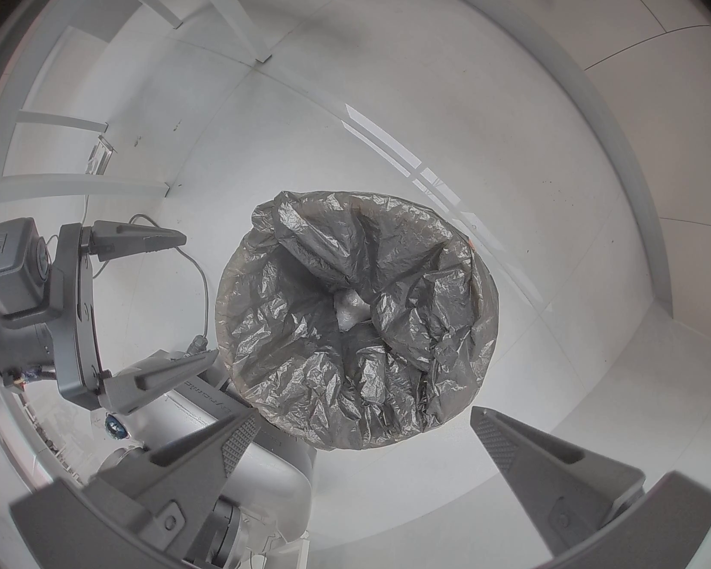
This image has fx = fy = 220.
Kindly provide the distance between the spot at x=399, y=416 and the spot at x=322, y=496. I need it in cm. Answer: 66.0 cm
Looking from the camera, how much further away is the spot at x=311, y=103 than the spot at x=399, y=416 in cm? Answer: 13.8 cm
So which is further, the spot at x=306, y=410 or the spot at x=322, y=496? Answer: the spot at x=322, y=496
